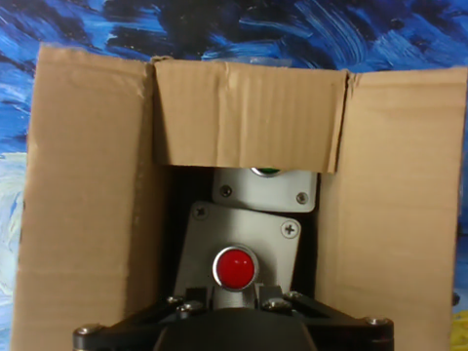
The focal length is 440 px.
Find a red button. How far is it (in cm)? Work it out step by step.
Position in the image: (235, 269)
Endpoints: (234, 249), (234, 289)
Apparent span = 289 − 249 = 40 px
Actual span ≈ 2.4 cm
Distance = focal length × actual span ÷ apparent span = 440 × 2.4 ÷ 40 = 26.4 cm
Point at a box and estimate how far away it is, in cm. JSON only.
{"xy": [134, 117], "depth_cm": 23.0}
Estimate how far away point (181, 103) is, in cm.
24.2
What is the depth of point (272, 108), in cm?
24.6
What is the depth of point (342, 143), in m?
0.242
